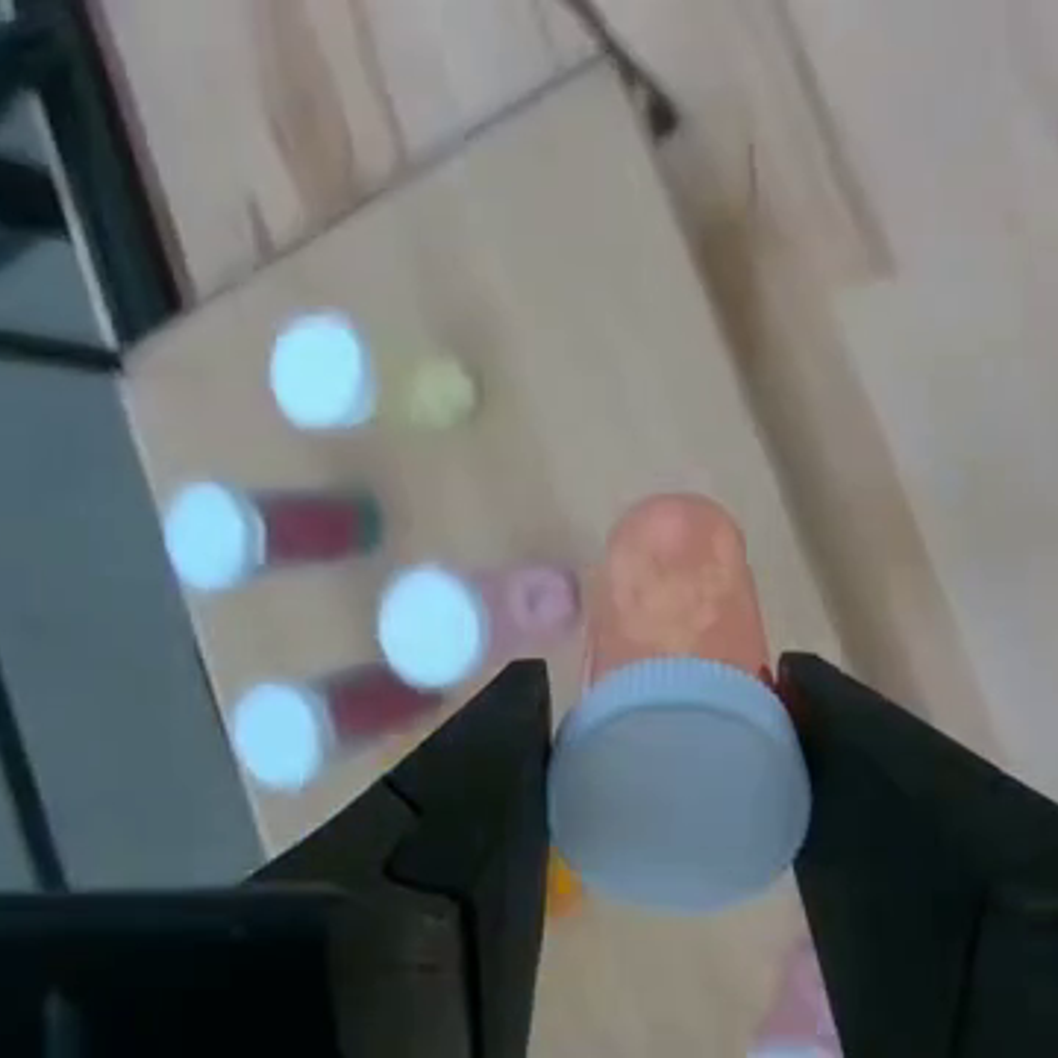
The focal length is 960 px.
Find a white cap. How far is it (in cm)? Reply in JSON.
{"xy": [680, 806], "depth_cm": 9.1}
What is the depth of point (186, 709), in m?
1.495
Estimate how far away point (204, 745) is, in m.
1.485
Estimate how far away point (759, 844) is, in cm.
9.2
